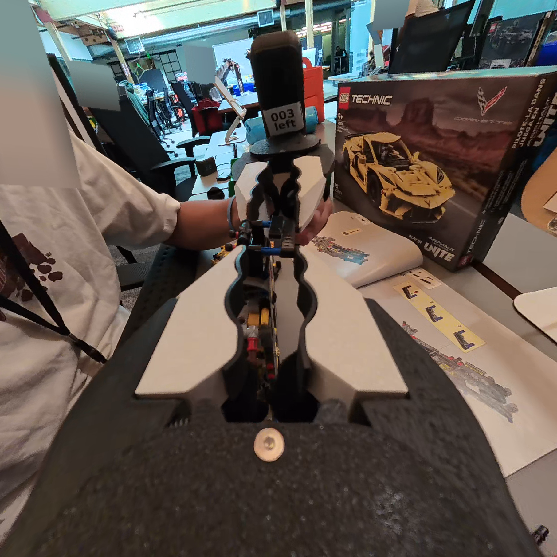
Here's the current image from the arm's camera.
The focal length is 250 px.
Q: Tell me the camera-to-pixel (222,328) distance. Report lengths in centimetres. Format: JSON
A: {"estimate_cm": 8.1}
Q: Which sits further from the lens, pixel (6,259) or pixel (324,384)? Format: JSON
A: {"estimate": "pixel (6,259)"}
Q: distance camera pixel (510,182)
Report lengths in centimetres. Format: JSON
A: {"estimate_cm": 33.3}
